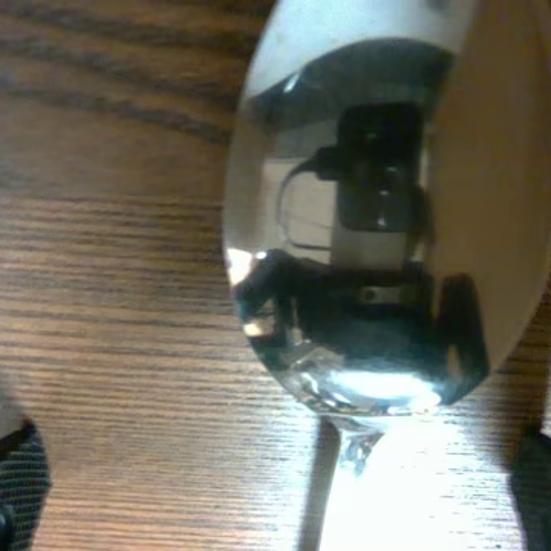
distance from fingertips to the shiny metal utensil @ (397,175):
6 cm.
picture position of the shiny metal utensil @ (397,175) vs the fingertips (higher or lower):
Higher.
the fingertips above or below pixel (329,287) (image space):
Below.
